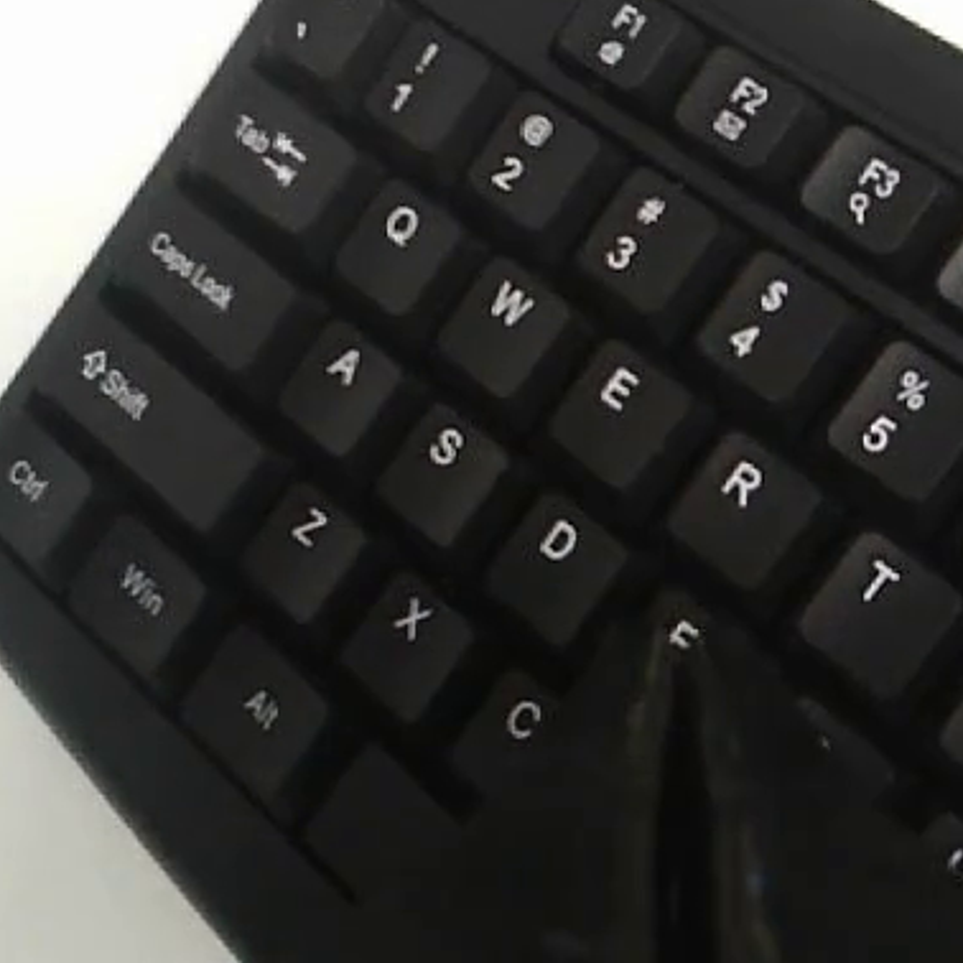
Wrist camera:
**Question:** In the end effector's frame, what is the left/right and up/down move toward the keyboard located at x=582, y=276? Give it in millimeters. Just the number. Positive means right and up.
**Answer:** [-11, 37]

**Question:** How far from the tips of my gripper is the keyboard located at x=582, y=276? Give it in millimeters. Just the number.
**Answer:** 64

